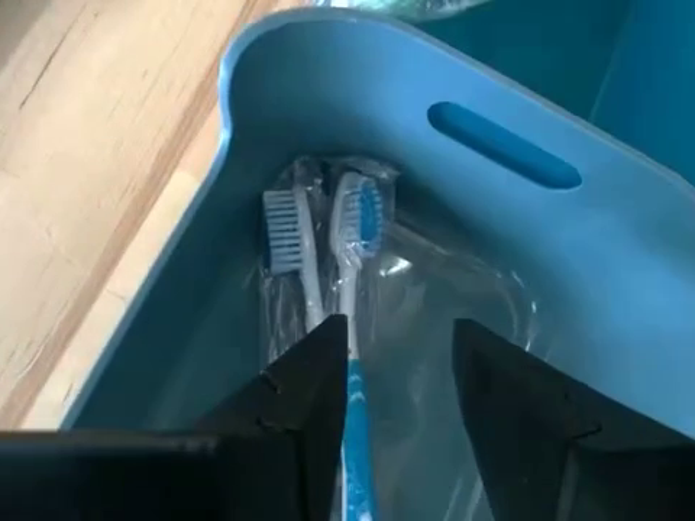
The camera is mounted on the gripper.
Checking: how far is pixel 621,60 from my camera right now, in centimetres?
21 centimetres or so.
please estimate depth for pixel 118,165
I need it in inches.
That's 7 inches.
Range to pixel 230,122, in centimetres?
Its depth is about 12 centimetres.
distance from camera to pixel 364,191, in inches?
Estimated at 6 inches.
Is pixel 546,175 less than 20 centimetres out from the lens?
yes
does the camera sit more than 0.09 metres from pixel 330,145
yes
